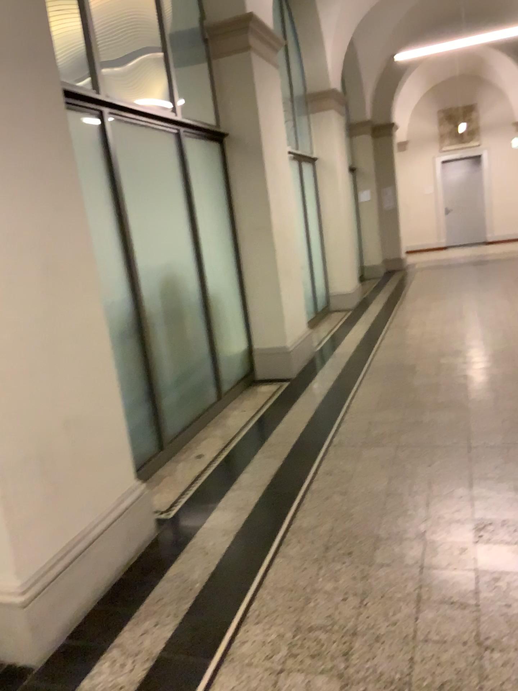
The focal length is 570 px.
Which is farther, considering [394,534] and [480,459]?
[480,459]

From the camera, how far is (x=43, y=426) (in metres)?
2.14

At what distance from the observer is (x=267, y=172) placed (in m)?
5.00

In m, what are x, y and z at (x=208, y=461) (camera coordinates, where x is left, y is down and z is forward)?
(0.31, 0.77, 3.60)

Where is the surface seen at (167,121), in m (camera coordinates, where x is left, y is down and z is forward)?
(0.62, -1.49, 3.96)

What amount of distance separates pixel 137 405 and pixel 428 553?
6.00 feet

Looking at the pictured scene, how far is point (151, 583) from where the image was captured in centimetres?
239

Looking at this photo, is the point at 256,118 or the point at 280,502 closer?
the point at 280,502

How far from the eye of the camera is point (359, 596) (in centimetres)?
214

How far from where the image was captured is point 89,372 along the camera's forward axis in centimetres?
243

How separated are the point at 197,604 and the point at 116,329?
5.24ft

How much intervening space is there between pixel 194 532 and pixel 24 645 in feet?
2.99

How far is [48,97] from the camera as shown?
2.29m

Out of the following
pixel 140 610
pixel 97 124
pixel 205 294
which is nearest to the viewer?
pixel 140 610

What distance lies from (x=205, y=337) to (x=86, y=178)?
1641 millimetres

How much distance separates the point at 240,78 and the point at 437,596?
4.27m

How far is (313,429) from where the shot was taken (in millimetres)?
3910

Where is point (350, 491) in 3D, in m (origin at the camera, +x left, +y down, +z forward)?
(-0.48, 0.79, 2.97)

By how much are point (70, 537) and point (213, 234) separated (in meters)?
2.90

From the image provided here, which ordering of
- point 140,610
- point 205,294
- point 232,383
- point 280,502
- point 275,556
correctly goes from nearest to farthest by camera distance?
point 140,610 < point 275,556 < point 280,502 < point 205,294 < point 232,383

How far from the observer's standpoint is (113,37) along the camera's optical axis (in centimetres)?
345

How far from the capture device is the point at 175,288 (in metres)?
3.99

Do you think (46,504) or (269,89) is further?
(269,89)
